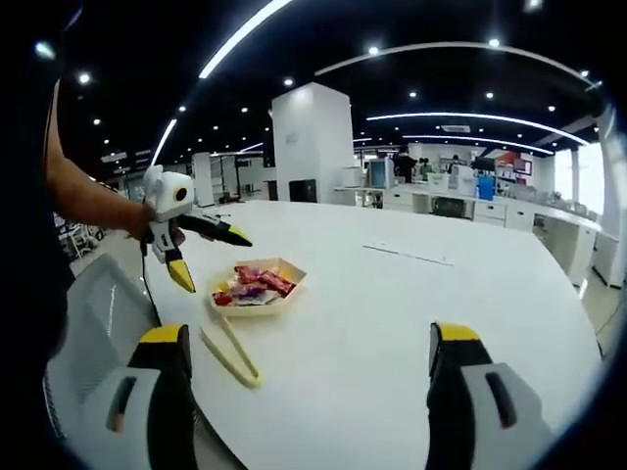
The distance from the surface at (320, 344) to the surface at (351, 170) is 284 cm.
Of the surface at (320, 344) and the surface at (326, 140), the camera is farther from the surface at (326, 140).
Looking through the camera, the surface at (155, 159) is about 469 cm away.
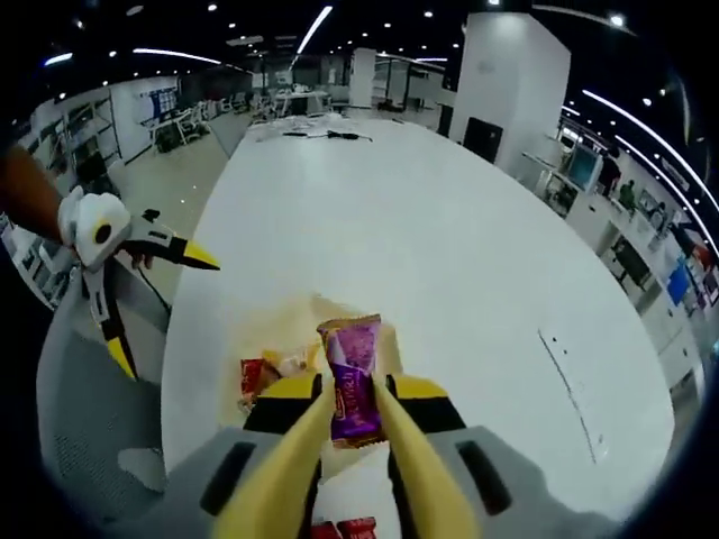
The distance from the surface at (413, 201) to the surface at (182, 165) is 415 cm.
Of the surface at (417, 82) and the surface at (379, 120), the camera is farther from the surface at (417, 82).
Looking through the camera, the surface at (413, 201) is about 56 cm away.
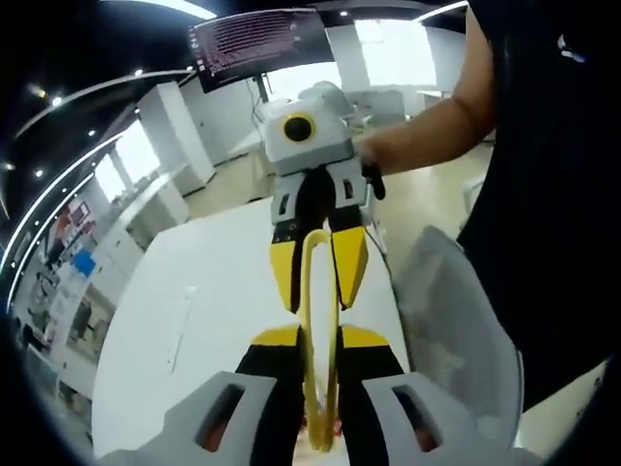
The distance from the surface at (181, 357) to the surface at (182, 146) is 411 cm.
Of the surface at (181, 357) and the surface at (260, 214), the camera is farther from the surface at (260, 214).
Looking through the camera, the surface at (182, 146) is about 310 cm away.
